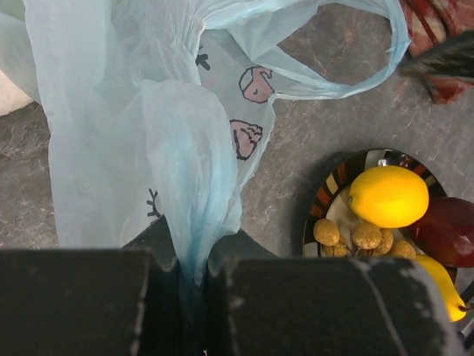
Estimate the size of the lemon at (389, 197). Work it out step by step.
True size ≈ 8.0 cm
Edge pixels: (349, 197), (428, 197)
Size in pixels = 428 - 349 = 79 px
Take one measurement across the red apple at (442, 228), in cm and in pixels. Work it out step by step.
True size ≈ 7.2 cm
Edge pixels: (442, 198), (442, 263)
Size in pixels = 263 - 198 = 65 px
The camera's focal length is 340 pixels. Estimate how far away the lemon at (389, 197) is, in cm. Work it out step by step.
Distance = focal length × true size / size in pixels = 340 × 8.0 / 79 = 34.4 cm
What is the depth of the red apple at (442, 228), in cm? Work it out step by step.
Distance = focal length × true size / size in pixels = 340 × 7.2 / 65 = 37.7 cm
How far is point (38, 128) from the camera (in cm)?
31.1
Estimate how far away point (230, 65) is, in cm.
34.6
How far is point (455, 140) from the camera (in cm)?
46.7
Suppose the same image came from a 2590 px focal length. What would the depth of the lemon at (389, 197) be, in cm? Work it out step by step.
Distance = focal length × true size / size in pixels = 2590 × 8.0 / 79 = 262.3 cm
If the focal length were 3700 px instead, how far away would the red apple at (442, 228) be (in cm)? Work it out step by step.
Distance = focal length × true size / size in pixels = 3700 × 7.2 / 65 = 409.8 cm
